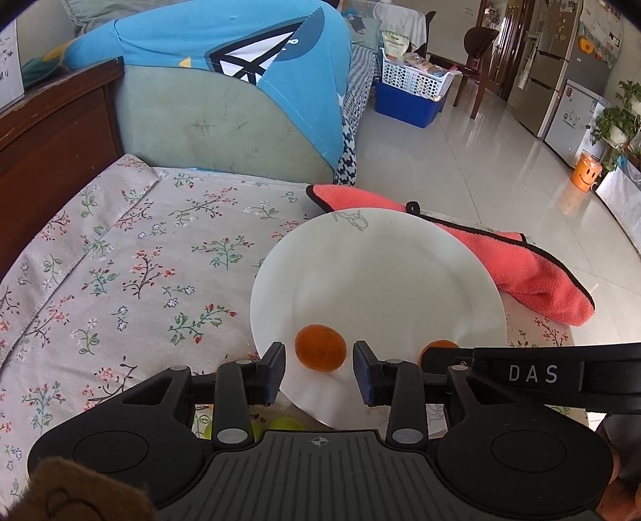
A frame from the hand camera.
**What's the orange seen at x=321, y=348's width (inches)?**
1.0 inches

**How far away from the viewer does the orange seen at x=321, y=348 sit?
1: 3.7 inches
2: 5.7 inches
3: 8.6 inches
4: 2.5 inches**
2

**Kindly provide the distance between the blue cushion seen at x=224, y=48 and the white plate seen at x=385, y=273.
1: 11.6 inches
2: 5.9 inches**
1

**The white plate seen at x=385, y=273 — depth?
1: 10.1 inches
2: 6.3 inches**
1

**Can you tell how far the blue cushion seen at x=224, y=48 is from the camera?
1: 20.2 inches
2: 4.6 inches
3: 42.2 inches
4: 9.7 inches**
4

